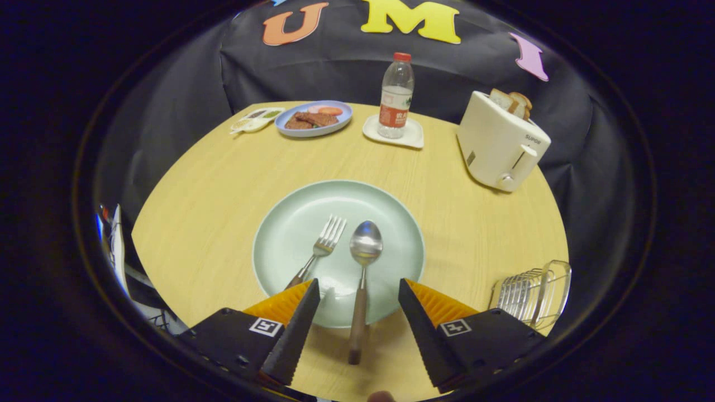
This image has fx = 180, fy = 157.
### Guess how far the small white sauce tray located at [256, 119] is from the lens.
41.8 cm

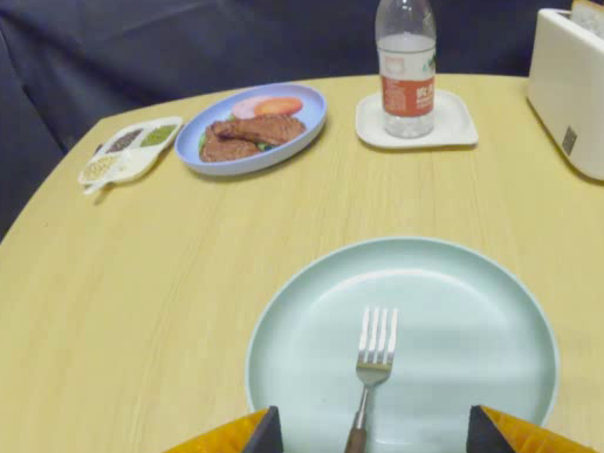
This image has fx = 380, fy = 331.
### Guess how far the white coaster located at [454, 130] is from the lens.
41.8 cm

